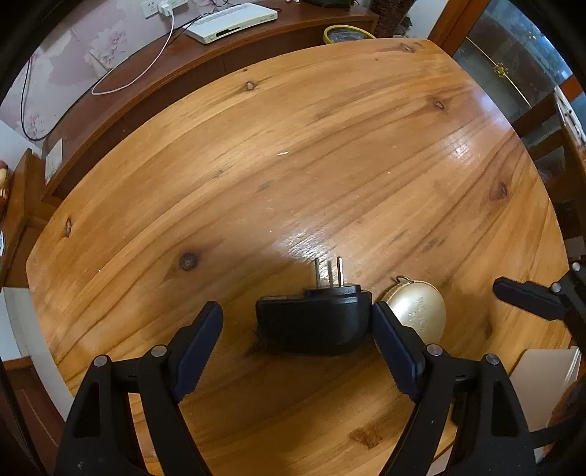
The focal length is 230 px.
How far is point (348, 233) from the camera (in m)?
0.136
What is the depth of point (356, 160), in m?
0.145
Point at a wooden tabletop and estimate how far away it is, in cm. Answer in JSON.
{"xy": [293, 154], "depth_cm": 14.2}
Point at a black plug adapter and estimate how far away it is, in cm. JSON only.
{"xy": [311, 322], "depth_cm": 10.3}
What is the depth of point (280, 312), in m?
0.104
